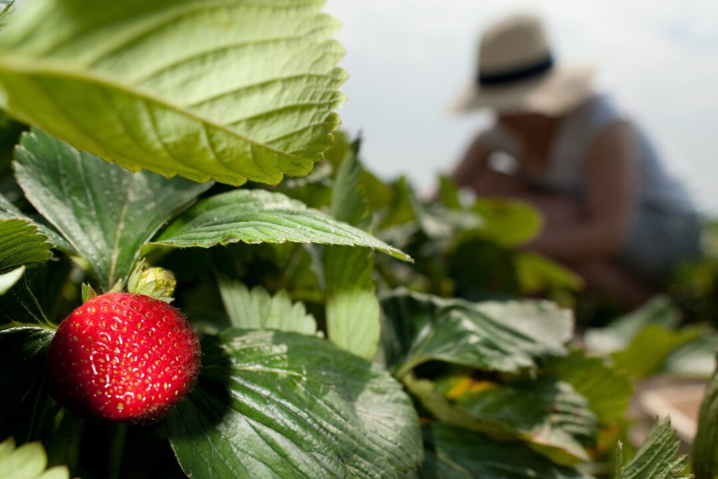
**Question:** Which is the closer of the two, point <98, 84> or point <693, 238>?
**Answer:** point <98, 84>

**Question:** Find the distance between the blurred person at <574, 167> and the straw hat at <523, 72>. I need it in m. Number only.
**Answer:** 0.27

**Question:** What's the range from the camera to the blurred person, in m? Number only.
**Answer:** 2.16

**Question:** How long would a straight line from point <78, 125> to point <98, 84> be, in m? Number only.
**Answer:** 0.04

**Question:** I need to know if the straw hat is closer than 3.1 m to the camera.
**Answer:** Yes.

**Question:** So how far away from us is point <78, 125> in this picture, in m? Number only.
**Answer:** 0.79

